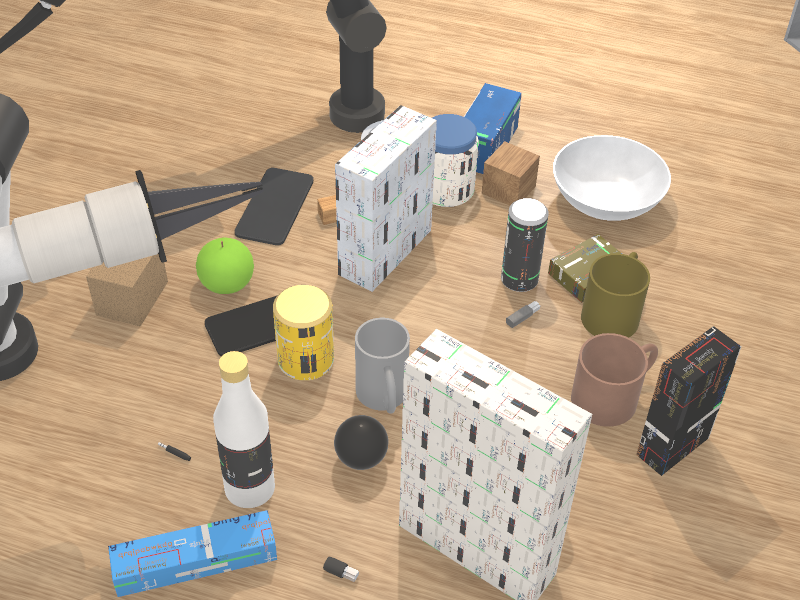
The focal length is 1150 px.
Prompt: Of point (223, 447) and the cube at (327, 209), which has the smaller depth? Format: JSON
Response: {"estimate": "point (223, 447)"}

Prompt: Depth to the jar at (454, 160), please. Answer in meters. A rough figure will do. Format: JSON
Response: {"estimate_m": 1.7}

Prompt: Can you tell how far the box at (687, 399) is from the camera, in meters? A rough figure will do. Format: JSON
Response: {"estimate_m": 1.3}

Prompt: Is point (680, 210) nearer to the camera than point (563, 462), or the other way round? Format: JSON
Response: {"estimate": "point (563, 462)"}

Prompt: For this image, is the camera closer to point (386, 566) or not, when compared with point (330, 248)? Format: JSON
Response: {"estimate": true}

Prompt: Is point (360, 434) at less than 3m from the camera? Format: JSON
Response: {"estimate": true}

